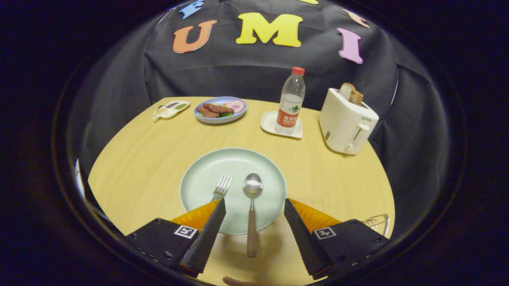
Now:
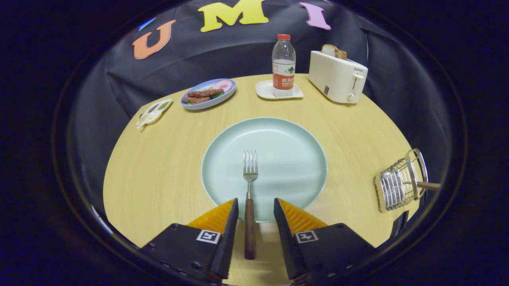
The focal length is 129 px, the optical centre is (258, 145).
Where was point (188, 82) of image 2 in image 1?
[210, 90]
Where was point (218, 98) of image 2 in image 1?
[225, 118]
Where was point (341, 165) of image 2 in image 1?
hidden
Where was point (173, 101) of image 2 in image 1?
[190, 105]
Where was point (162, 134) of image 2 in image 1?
[168, 133]
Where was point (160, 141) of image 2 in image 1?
[164, 139]
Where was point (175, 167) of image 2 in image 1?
[167, 166]
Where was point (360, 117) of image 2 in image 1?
[351, 168]
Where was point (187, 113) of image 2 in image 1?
[196, 122]
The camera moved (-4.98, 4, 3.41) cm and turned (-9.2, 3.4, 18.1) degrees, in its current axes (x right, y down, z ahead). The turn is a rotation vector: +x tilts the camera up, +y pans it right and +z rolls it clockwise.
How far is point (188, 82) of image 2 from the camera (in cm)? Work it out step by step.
Same point in image 1: (210, 90)
Lens distortion: too large to triangulate
Depth ≈ 55.8 cm
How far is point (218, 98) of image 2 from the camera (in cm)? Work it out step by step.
Same point in image 1: (225, 118)
Lens distortion: too large to triangulate
Depth ≈ 34.7 cm
